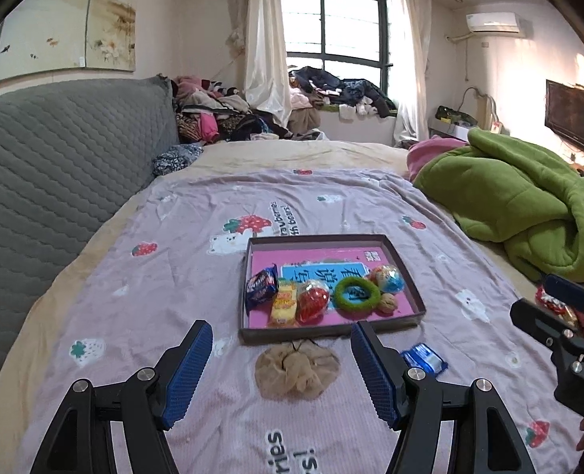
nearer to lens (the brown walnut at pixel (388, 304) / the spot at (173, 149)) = brown walnut at pixel (388, 304)
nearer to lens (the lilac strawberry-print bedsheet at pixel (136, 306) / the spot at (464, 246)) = lilac strawberry-print bedsheet at pixel (136, 306)
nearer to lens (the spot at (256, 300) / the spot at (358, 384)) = spot at (358, 384)
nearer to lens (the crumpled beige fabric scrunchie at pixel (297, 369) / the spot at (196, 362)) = spot at (196, 362)
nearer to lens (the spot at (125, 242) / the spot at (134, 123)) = spot at (125, 242)
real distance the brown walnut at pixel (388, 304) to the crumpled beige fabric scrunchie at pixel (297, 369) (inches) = 7.6
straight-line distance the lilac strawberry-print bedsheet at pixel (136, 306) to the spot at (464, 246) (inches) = 29.4
